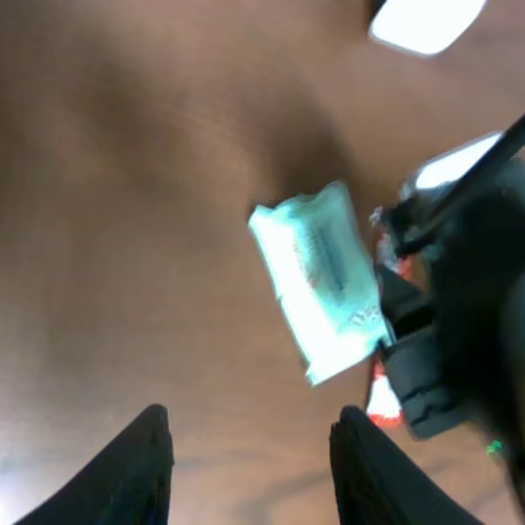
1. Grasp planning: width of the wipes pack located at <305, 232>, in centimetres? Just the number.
8.0
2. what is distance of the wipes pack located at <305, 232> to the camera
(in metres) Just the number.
0.357
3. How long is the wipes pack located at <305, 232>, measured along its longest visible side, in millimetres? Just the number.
139
